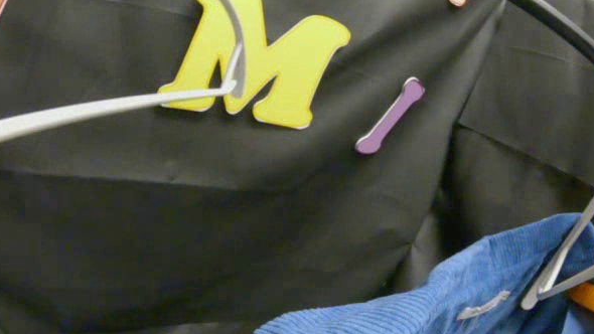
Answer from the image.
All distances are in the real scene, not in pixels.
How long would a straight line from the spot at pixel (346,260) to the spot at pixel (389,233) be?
about 17.3cm

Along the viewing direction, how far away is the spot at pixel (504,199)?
about 81.3cm

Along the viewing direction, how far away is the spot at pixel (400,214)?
about 99.9cm

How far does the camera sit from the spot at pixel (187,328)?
about 83.9cm

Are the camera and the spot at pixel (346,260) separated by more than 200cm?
no

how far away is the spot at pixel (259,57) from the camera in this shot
about 58.8cm

